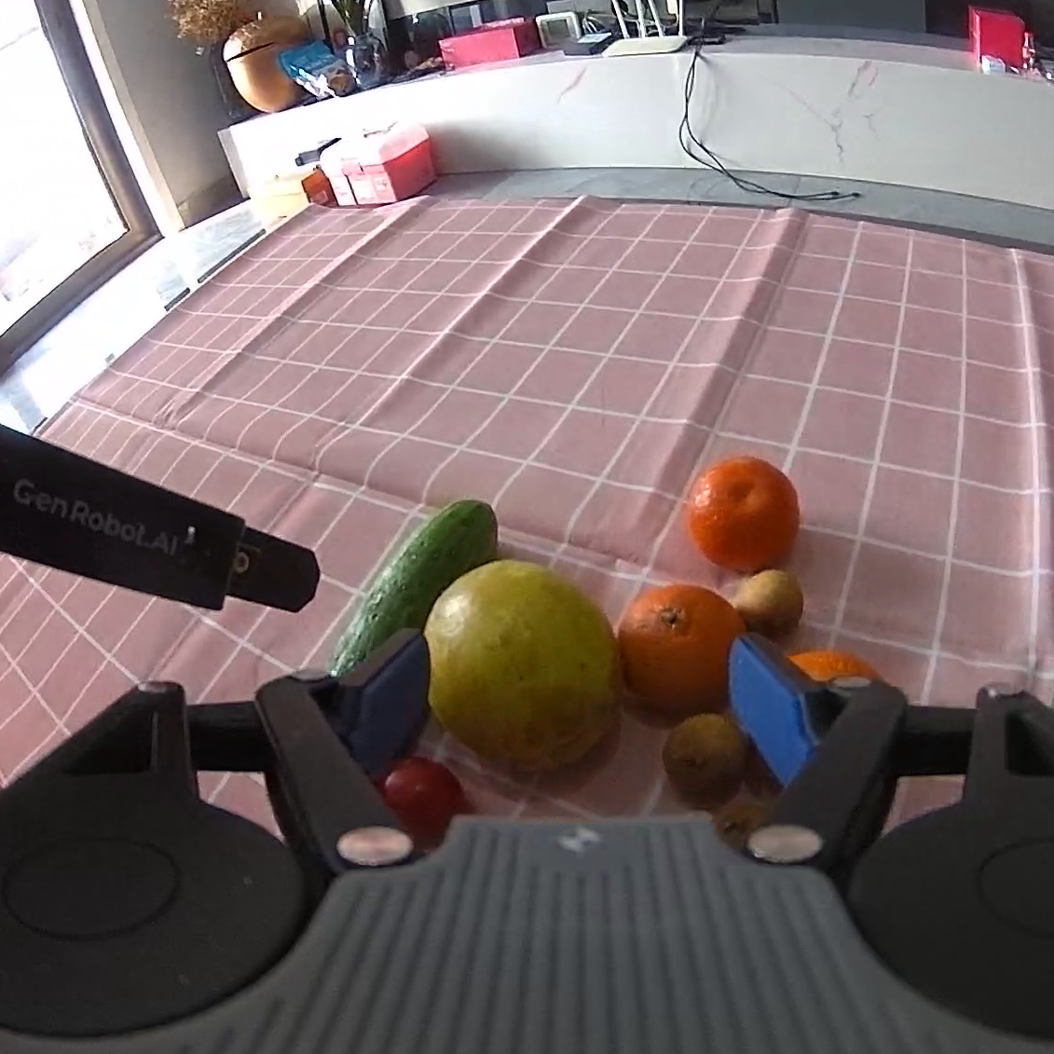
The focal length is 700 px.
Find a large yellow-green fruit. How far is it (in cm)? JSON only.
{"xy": [523, 648], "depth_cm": 19.2}
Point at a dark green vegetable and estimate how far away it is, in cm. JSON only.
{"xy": [455, 542], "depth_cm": 26.3}
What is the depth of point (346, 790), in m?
0.066
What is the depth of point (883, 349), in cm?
34.8
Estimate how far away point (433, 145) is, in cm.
183.9
